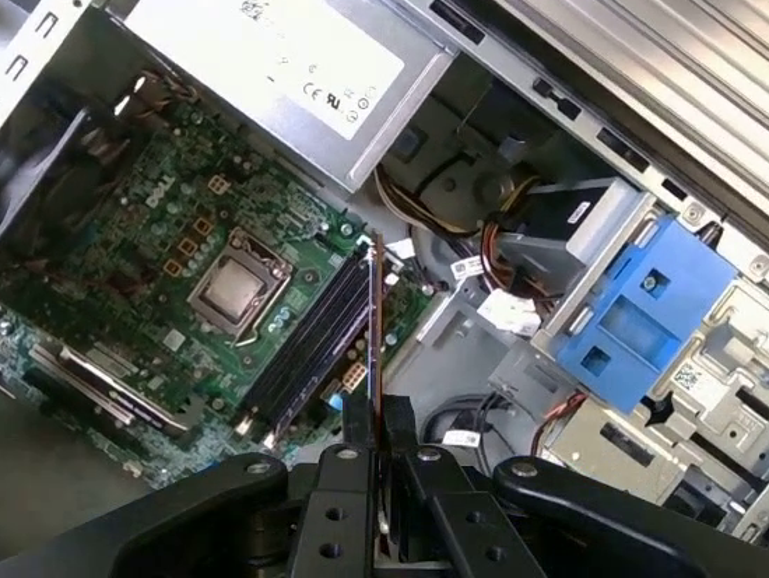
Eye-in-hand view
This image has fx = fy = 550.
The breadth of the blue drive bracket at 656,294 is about 44 mm.
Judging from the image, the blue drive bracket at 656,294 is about 81 mm long.
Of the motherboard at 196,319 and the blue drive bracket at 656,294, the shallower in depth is the blue drive bracket.
